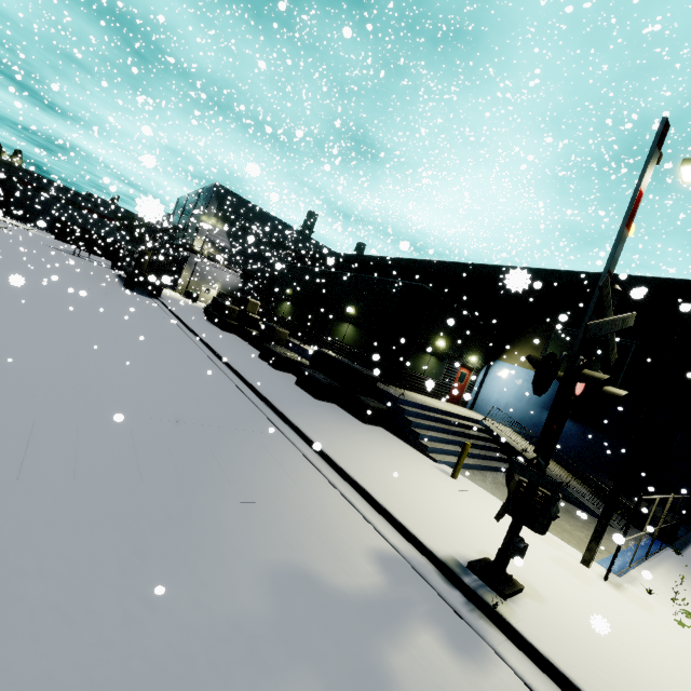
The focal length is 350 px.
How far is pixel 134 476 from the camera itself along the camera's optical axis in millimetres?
5211

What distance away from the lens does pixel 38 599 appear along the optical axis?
303 cm

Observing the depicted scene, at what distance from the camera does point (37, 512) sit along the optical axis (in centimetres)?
391

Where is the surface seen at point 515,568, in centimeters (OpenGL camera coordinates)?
(318, -416, -645)

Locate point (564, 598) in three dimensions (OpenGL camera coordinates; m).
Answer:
(3.83, -4.43, -6.05)

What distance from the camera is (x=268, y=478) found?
6727 millimetres

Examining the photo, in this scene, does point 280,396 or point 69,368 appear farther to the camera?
point 280,396

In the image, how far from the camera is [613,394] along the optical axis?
5566mm

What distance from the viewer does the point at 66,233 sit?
41.6 m

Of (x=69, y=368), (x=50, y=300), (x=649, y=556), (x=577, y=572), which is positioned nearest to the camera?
(x=577, y=572)

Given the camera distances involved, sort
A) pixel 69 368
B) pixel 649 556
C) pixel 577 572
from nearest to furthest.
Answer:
pixel 577 572
pixel 69 368
pixel 649 556

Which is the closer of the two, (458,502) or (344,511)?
(344,511)

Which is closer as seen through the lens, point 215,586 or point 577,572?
point 215,586

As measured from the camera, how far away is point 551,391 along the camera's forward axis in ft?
61.5

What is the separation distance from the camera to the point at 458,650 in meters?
4.31

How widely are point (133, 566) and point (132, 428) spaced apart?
3.52 meters

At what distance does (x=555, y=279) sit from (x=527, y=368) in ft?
17.1

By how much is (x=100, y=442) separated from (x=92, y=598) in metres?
3.14

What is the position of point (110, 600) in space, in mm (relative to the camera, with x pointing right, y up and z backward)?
(-2213, -2406, -3256)

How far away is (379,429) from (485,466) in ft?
15.0

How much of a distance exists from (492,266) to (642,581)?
694 inches

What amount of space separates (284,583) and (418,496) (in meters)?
4.60

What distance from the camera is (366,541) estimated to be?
232 inches
